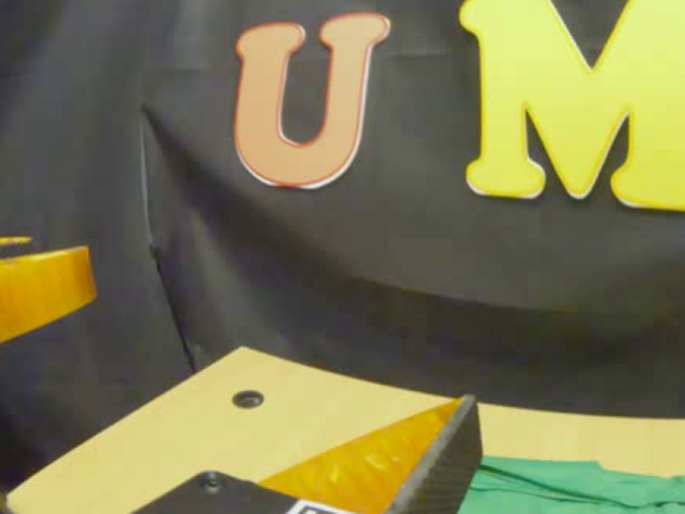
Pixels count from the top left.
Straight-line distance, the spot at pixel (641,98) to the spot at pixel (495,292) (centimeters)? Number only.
35.3
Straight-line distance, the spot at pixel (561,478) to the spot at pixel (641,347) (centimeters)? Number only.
23.4
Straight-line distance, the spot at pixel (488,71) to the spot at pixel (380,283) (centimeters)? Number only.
38.6
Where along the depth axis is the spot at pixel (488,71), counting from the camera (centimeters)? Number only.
58.2
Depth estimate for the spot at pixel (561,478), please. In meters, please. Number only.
0.505
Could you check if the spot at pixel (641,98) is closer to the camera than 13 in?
no
